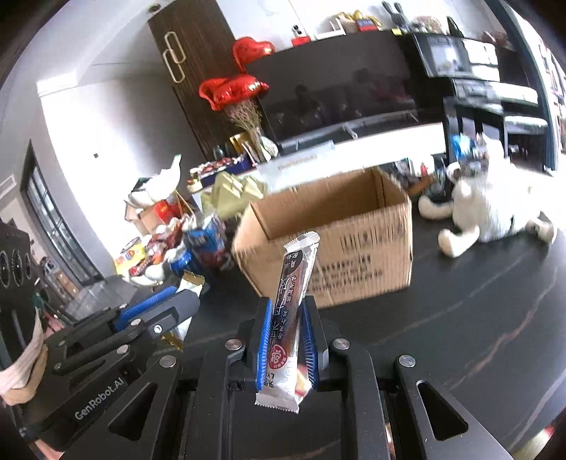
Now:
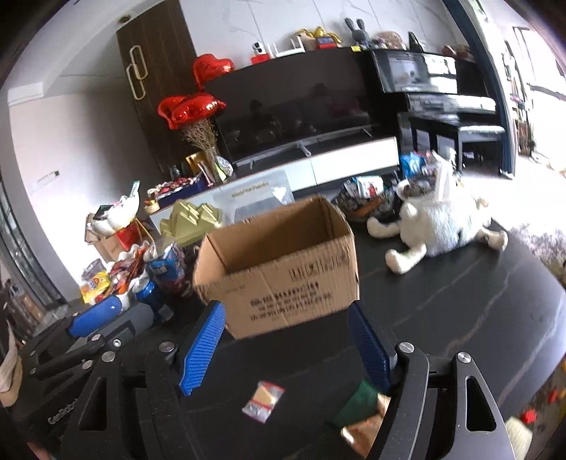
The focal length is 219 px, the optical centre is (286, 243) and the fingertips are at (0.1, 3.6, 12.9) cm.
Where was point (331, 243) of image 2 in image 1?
[388, 210]
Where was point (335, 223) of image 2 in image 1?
[390, 192]
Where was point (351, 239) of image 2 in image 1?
[408, 207]
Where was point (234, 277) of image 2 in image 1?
[278, 243]
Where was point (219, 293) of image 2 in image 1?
[260, 261]
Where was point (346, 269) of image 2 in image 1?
[402, 243]
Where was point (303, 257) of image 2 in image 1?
[357, 225]
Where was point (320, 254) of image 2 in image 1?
[375, 222]
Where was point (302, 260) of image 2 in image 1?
[355, 228]
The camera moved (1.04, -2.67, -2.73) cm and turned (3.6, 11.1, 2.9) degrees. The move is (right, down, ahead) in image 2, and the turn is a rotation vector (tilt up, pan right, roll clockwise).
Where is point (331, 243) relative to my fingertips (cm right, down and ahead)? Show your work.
Match in image 1: (388, 210)
Lens distortion: too large to triangulate
Depth ~ 27.0 cm
Right of the camera ~ 5.7 cm
Down from the camera ~ 0.0 cm
Offset = (right, down, depth) - fingertips = (5.7, 0.0, 27.0) - (0.1, 3.6, 12.9) = (5.6, -3.6, 14.1) cm
Would the fingertips close on that exact spot? no
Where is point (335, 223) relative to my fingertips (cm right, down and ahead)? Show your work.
Match in image 1: (390, 192)
Lens distortion: too large to triangulate
Depth ~ 35.4 cm
Right of the camera ~ 8.2 cm
Down from the camera ~ -3.4 cm
Offset = (right, down, depth) - fingertips = (8.2, -3.4, 35.4) - (0.1, 3.6, 12.9) = (8.1, -7.0, 22.5) cm
Would the fingertips close on that exact spot? no
